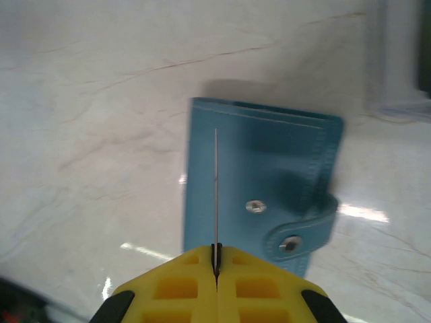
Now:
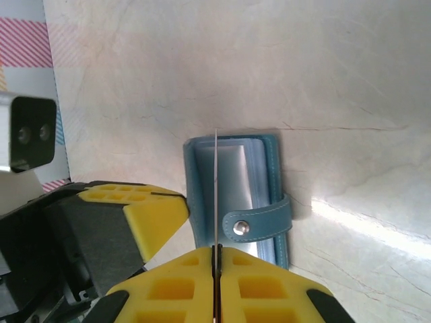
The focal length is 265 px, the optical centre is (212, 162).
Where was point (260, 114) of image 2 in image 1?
[137, 55]
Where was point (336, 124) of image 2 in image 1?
[217, 50]
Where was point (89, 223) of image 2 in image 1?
out of view
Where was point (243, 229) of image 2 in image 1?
moved
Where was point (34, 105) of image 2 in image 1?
moved
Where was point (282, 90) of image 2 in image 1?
[156, 22]
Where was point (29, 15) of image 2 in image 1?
out of view
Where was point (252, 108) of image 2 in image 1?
[126, 49]
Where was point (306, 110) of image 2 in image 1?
[186, 40]
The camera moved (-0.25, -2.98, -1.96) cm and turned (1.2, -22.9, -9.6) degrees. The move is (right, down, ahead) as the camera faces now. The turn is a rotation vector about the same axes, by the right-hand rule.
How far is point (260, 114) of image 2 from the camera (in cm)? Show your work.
Same point in image 1: (137, 55)
Lens distortion: small
Without the rotation = (137, 55) rotated by (-1.2, 22.9, 9.6) degrees = (263, 61)
Disparity in y = 61 − 114 = -53 px
Pixels from centre = 61 − 162 = -101 px
Depth = (focal length × move down − pixels from centre × move ahead) ÷ disparity = (265 × (-2.98) − (-101) × (-1.96)) ÷ (-53) = (-789.7 − 197.96) ÷ (-53) = -987.66 ÷ (-53) = 18.6 cm
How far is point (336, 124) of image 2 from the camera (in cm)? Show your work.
Same point in image 1: (217, 50)
Lens distortion: small
Without the rotation = (217, 50) rotated by (-1.2, 22.9, 9.6) degrees = (350, 57)
Disparity in y = 57 − 124 = -67 px
Pixels from centre = 57 − 162 = -105 px
Depth = (focal length × move down − pixels from centre × move ahead) ÷ disparity = (265 × (-2.98) − (-105) × (-1.96)) ÷ (-67) = (-789.7 − 205.8) ÷ (-67) = -995.5 ÷ (-67) = 14.9 cm
